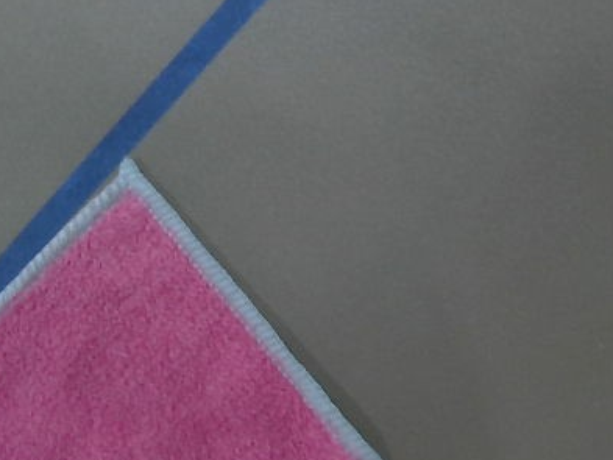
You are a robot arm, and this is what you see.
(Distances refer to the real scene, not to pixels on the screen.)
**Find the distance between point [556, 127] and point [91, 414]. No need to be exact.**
Approximately 17 cm

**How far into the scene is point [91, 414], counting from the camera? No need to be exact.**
Approximately 23 cm

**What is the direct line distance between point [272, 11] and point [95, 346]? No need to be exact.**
Approximately 12 cm

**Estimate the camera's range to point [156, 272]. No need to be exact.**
Approximately 23 cm

